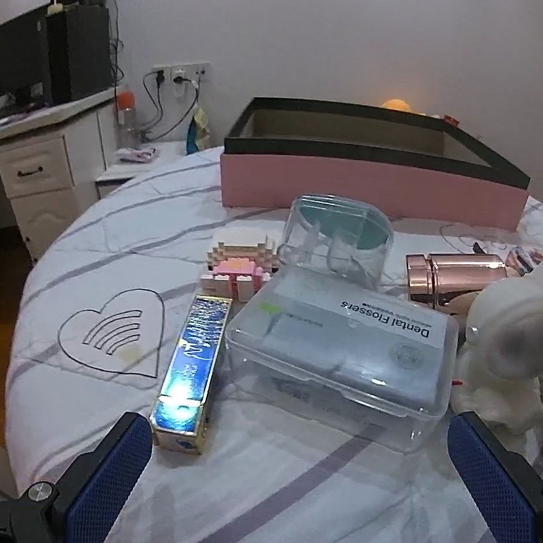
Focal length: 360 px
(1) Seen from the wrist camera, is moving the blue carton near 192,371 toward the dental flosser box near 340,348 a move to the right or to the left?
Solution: Right
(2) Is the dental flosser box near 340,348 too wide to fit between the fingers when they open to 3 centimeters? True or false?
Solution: True
